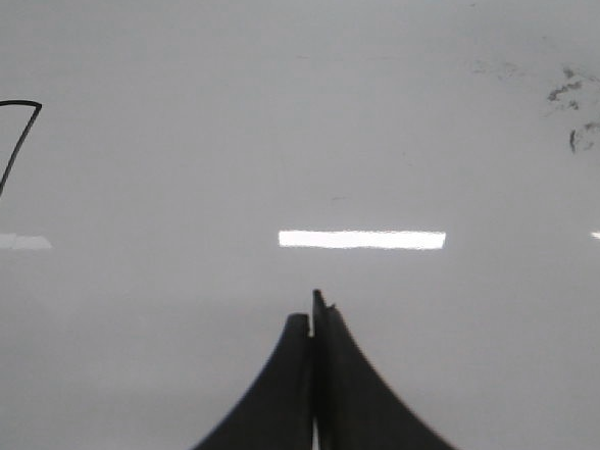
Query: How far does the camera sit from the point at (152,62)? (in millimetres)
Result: 349
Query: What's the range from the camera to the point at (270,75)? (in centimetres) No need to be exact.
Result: 34
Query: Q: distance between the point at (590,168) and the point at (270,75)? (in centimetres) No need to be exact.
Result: 22
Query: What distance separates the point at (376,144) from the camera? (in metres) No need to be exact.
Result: 0.34
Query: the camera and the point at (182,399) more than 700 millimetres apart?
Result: no
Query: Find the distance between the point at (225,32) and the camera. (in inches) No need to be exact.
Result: 14
